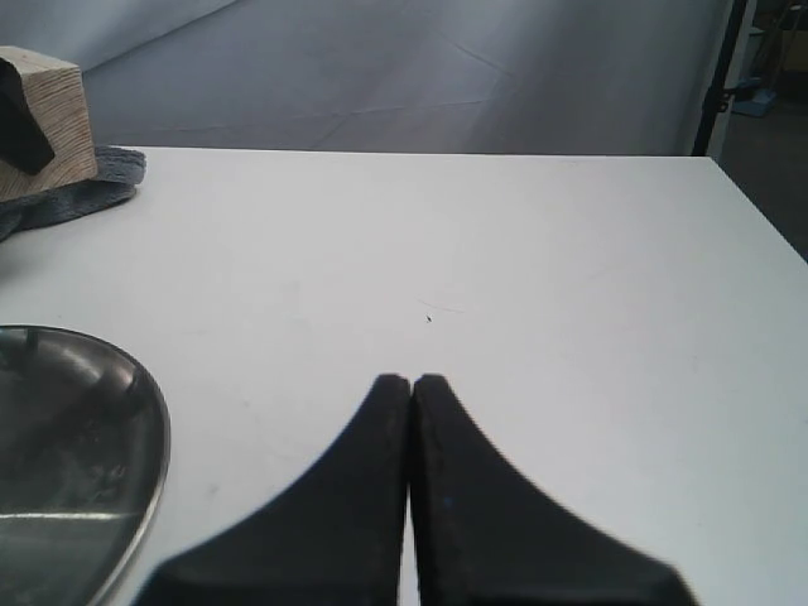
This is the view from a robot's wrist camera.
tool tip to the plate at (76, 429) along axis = 0.181 m
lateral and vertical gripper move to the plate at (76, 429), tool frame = left by 0.170 m, down by 0.115 m
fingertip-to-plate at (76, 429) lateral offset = left by 0.170 m
